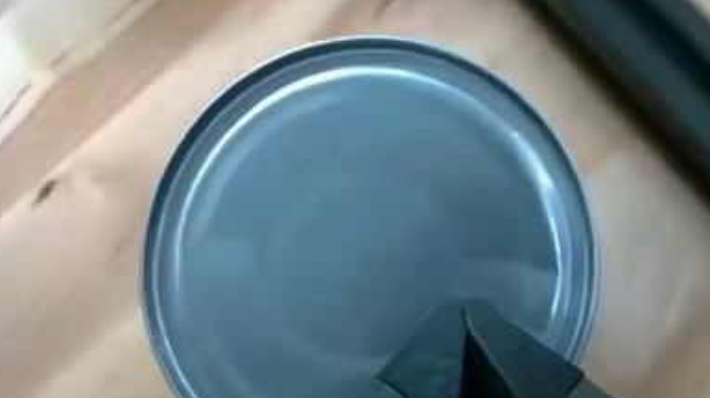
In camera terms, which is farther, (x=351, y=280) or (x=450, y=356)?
(x=351, y=280)

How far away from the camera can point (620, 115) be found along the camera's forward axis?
0.436ft

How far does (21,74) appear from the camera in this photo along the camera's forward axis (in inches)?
6.41

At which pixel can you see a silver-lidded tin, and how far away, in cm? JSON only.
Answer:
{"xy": [362, 234], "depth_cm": 11.7}

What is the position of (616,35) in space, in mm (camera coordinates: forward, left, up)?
(122, -55, 34)

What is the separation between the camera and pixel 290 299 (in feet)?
0.393

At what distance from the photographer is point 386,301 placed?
0.378 feet

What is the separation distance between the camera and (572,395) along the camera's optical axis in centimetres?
6.7

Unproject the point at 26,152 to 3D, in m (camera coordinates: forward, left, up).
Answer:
(0.161, 0.083, 0.012)

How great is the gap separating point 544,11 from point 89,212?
121 mm

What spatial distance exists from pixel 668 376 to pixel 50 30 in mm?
172

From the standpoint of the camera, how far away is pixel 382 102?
11.7 cm

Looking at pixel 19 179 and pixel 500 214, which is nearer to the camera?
pixel 500 214

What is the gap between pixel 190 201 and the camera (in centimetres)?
12.5

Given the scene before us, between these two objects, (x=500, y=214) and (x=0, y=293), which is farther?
(x=0, y=293)

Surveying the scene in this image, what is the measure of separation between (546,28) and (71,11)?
119 mm

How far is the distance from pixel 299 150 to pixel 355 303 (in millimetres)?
32

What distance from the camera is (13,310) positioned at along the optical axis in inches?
6.18
